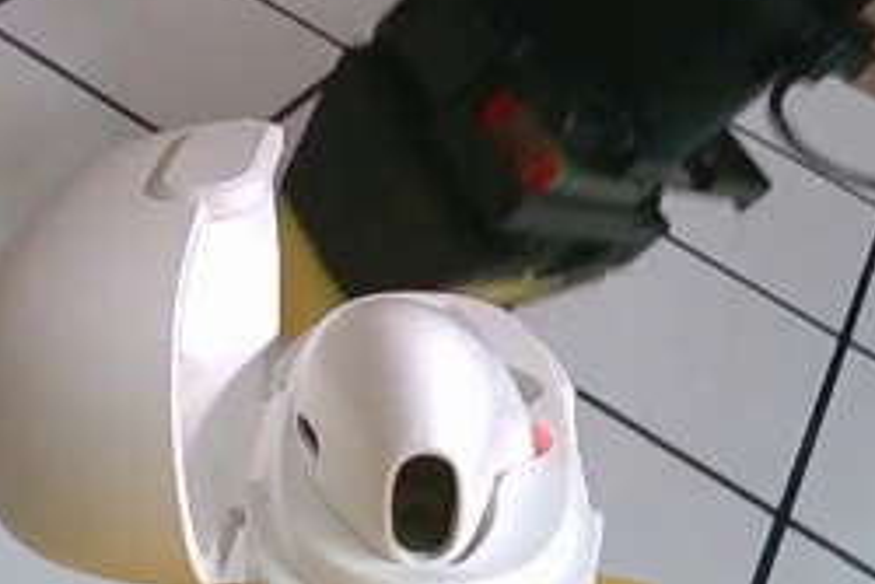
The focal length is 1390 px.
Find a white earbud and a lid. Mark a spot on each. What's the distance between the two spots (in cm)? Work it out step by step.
White earbud: pixel (407, 421), depth ≈ 7.4 cm
Lid: pixel (127, 309), depth ≈ 7.8 cm
Difference across the image ≈ 1.7 cm
Depth difference = 7.8 − 7.4 = 0.4 cm
Distance = √(difference across the image² + depth difference²) = √(1.7² + 0.4²) = 1.7 cm
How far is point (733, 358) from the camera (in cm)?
44.7
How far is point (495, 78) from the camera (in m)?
0.252
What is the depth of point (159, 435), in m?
0.076
